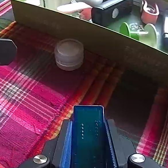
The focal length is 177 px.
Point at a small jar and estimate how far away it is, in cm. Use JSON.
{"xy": [69, 55], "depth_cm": 15.4}
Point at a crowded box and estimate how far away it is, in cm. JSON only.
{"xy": [116, 49], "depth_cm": 16.0}
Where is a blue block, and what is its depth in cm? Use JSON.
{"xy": [89, 141], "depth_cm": 10.8}
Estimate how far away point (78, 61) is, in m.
0.16
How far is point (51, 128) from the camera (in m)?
0.13
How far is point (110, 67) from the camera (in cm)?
17.0
